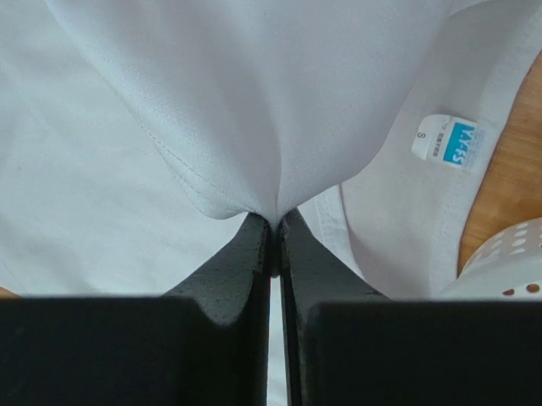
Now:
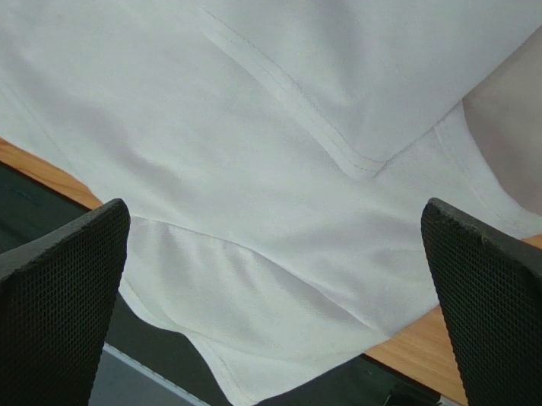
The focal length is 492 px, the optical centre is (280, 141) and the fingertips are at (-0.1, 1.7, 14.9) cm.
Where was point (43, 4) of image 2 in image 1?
[5, 157]
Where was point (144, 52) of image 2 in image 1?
[92, 197]
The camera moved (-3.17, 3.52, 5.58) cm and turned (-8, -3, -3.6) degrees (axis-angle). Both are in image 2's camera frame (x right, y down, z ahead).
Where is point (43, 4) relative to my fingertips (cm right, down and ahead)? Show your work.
In image 1: (5, 157)
Lens distortion: small
Corrected for the turn = (5, 157) rotated by (8, 3, 3.6) degrees = (38, 72)
Shift in y = 72 - 4 = 68 px
Pixels from centre = 72 - 141 = -69 px
Depth = (focal length * move down - pixels from centre * move ahead) / shift = (492 * 3.52 - (-69) * 5.58) / 68 = (1731.84 - (-385.02)) / 68 = 2116.86 / 68 = 31.1 cm
Right of the camera = (x - centre x) * depth / focal length = (43 - 280) * 31.1 / 492 = -15.0 cm
Down from the camera = (y - centre y) * depth / focal length = (4 - 141) * 31.1 / 492 = -8.7 cm
From the fingertips = (right, down, depth) - fingertips = (-15.0, -8.7, 31.1) - (-0.1, 1.7, 14.9) = (-14.9, -10.4, 16.2) cm
If I closed now, would that point be between the fingertips? no
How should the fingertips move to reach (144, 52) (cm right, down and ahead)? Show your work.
In image 1: (92, 197)
Lens distortion: small
Corrected for the turn = (92, 197) rotated by (8, 3, 3.6) degrees = (121, 117)
Shift in y = 117 - 52 = 65 px
Pixels from centre = 117 - 141 = -24 px
Depth = (focal length * move down - pixels from centre * move ahead) / shift = (492 * 3.52 - (-24) * 5.58) / 65 = (1731.84 - (-133.92)) / 65 = 1865.76 / 65 = 28.7 cm
Right of the camera = (x - centre x) * depth / focal length = (144 - 280) * 28.7 / 492 = -7.9 cm
Down from the camera = (y - centre y) * depth / focal length = (52 - 141) * 28.7 / 492 = -5.2 cm
From the fingertips = (right, down, depth) - fingertips = (-7.9, -5.2, 28.7) - (-0.1, 1.7, 14.9) = (-7.8, -6.9, 13.8) cm
If I closed now, would that point be between the fingertips? no
